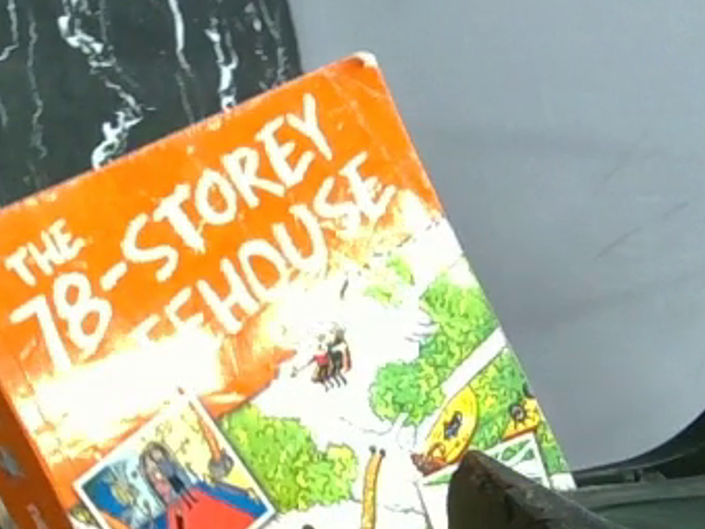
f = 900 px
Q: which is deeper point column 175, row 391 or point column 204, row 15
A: point column 204, row 15
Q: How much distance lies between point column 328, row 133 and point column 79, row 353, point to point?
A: about 9.0 cm
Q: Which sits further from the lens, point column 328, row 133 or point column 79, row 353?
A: point column 328, row 133
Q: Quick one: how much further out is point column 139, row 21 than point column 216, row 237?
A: about 28.8 cm
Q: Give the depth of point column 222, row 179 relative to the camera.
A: about 22.8 cm
